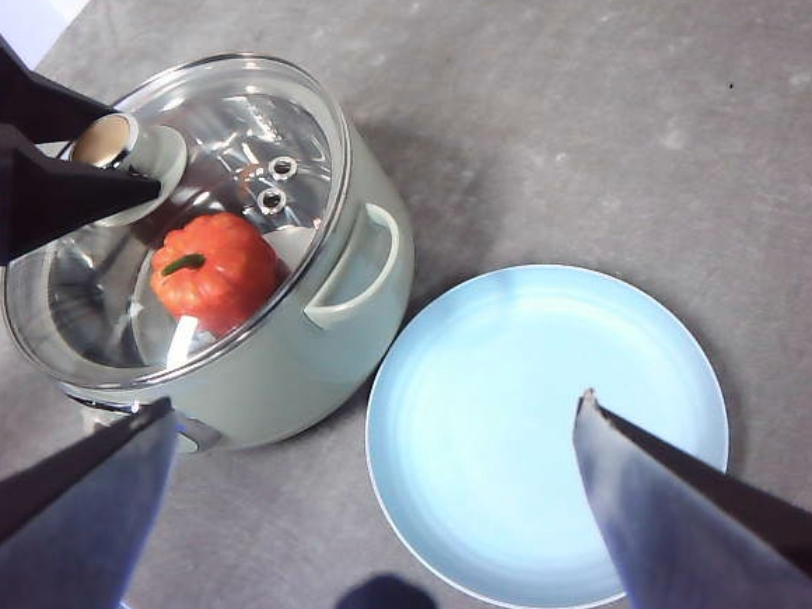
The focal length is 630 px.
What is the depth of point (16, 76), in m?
0.343
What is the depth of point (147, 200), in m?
0.345
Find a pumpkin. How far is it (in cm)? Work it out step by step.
Pixel: (213, 269)
Edge pixels: (170, 314), (255, 229)
Apparent size = √((255 − 170)² + (314 − 229)²) = 120 px
Physical size ≈ 7.7 cm
Distance = focal length × physical size ÷ apparent size = 630 × 7.7 ÷ 120 = 40.4 cm
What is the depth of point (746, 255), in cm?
38.3
